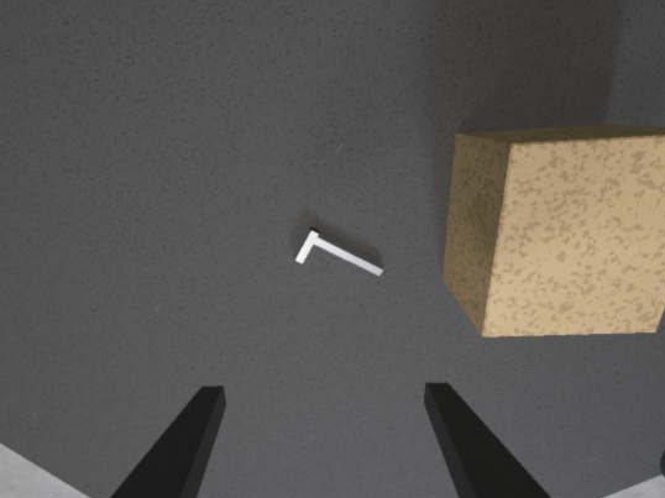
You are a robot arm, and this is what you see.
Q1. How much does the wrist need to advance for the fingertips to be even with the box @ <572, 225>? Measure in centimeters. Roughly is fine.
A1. Around 4 cm

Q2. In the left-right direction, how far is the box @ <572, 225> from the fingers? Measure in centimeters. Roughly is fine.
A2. 10 cm right

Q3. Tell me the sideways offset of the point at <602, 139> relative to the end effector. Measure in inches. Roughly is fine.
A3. 4 in right

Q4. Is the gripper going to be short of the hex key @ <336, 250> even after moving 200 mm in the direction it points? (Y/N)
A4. N

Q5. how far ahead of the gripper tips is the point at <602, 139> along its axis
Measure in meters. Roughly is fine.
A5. Around 0.04 m

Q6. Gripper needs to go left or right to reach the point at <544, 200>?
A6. Right

